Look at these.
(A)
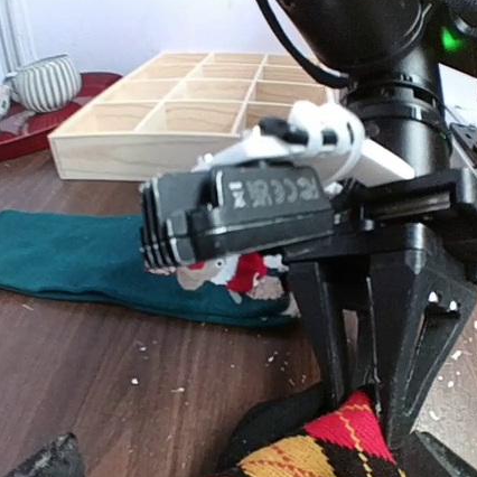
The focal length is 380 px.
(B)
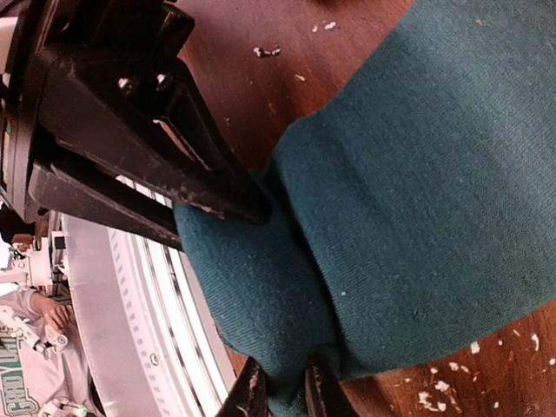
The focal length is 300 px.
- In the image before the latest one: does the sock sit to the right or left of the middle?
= left
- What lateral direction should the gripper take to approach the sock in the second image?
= right
